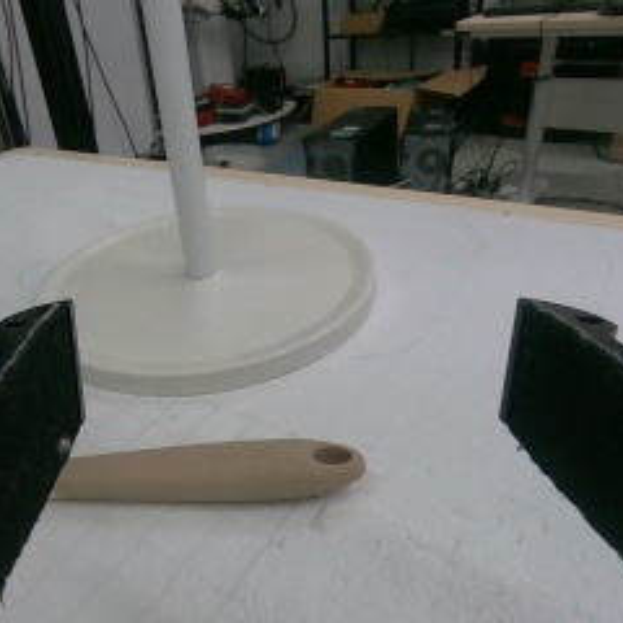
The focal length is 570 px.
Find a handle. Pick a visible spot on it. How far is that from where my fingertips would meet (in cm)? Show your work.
Where the fingertips would meet: at (278, 343), depth ≈ 11.2 cm
Handle: at (266, 471), depth ≈ 20.2 cm
Ahead = object depth - fingertip depth = 20.2 - 11.2 = 9.0 cm
Right of the fingertips ≈ 0.3 cm
Down from the fingertips ≈ 5.1 cm
Distance = sqrt(ahead^2 + right^2 + down^2) = sqrt(9.0^2 + 0.3^2 + 5.1^2) = 10.3 cm
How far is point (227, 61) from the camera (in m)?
3.19
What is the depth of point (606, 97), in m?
1.66
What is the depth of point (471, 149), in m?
2.49
